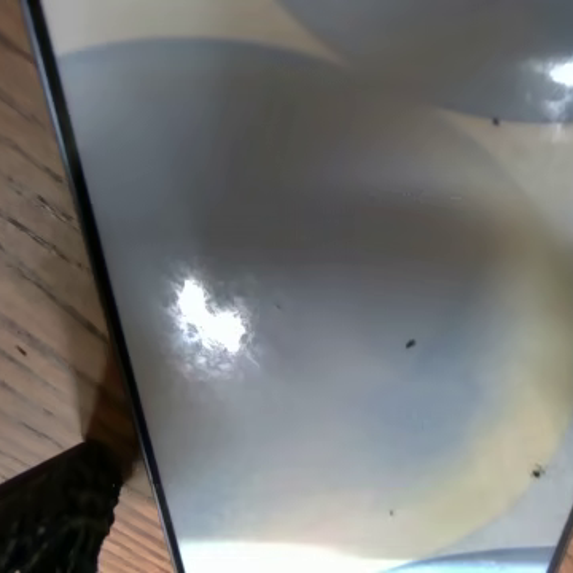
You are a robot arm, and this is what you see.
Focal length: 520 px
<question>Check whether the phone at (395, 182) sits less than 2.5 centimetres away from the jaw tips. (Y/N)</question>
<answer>N.</answer>
